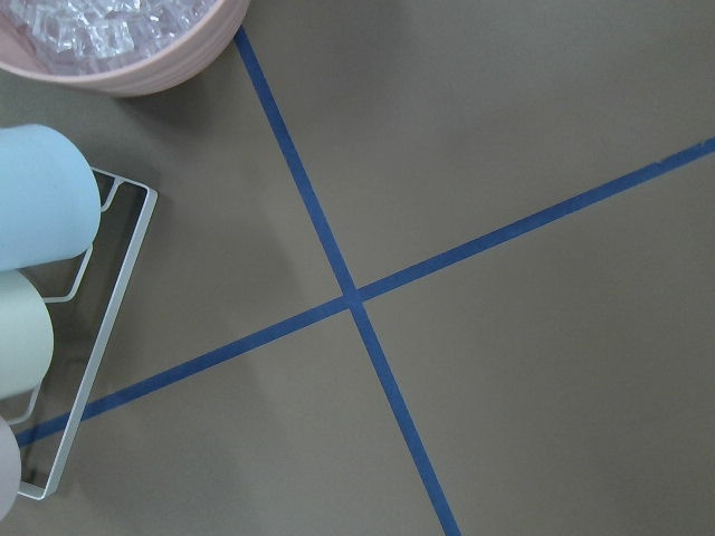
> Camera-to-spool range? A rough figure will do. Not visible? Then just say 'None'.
None
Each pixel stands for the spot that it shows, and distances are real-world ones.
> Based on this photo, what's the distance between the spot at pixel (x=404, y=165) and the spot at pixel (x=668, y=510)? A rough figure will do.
31 cm.
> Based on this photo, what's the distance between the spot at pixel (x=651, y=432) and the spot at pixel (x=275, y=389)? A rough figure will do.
27 cm.
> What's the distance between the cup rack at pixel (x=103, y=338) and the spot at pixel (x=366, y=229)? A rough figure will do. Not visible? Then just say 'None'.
21 cm.
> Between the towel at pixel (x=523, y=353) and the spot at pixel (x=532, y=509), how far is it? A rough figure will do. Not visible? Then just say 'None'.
None
